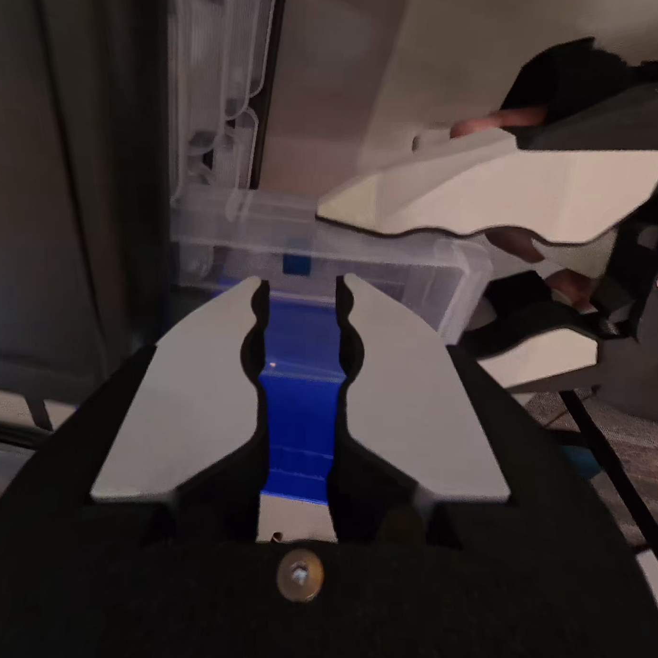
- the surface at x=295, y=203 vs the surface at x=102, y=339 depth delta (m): 0.021
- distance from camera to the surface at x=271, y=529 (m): 0.793
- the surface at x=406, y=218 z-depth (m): 0.108
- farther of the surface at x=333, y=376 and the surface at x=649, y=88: surface at x=333, y=376
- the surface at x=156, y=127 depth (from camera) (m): 0.076
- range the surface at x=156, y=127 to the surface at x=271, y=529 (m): 0.848
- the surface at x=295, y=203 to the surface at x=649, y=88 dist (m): 0.096
